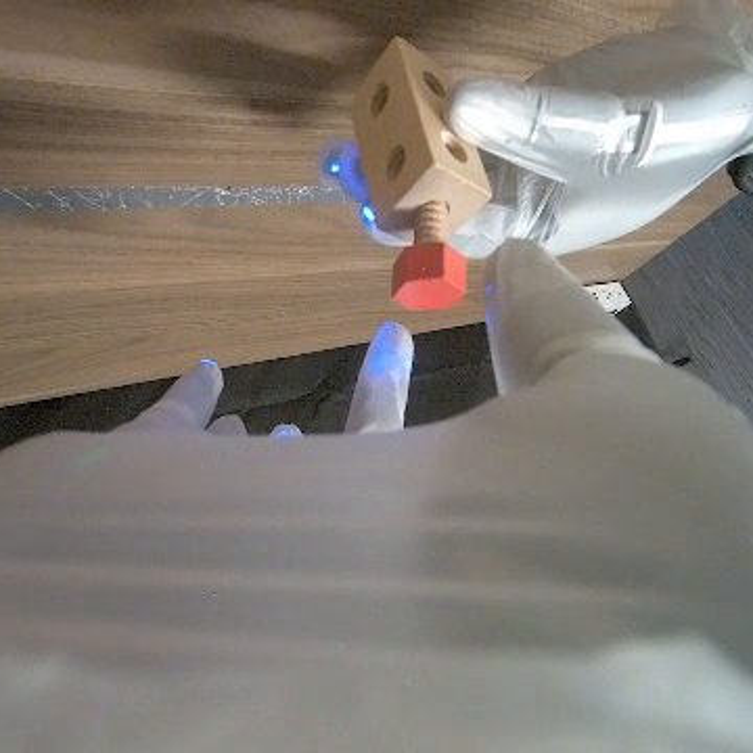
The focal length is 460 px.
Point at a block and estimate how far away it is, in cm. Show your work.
Location: (404, 84)
Edge pixels: (361, 158), (448, 129)
Span in the image = sqrt((448 - 361)**2 + (158 - 129)**2) = 92 px
Real span ~ 3.1 cm
Depth = focal length * real span / span in the image = 460 * 3.1 / 92 = 15.5 cm
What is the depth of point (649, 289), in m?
1.625
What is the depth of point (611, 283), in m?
0.827
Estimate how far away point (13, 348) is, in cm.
39.0
